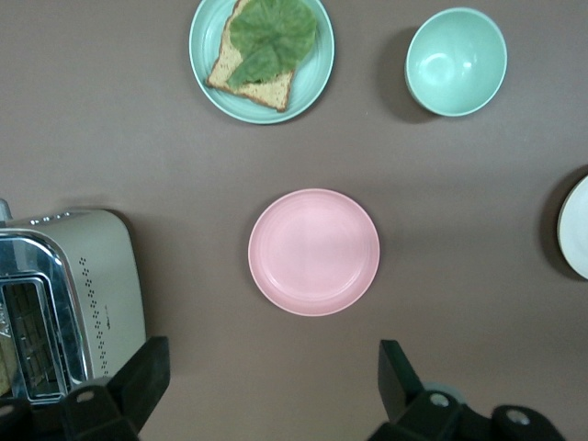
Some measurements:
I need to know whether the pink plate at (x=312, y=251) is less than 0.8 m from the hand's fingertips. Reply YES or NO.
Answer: YES
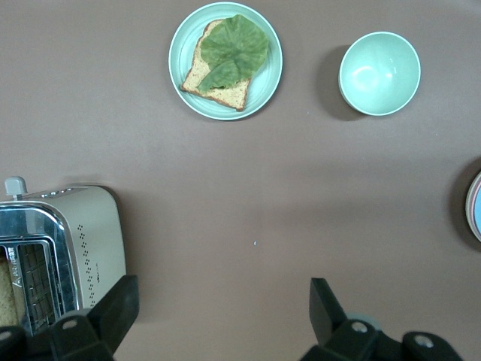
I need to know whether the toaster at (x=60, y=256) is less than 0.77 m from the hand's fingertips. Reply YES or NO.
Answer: YES
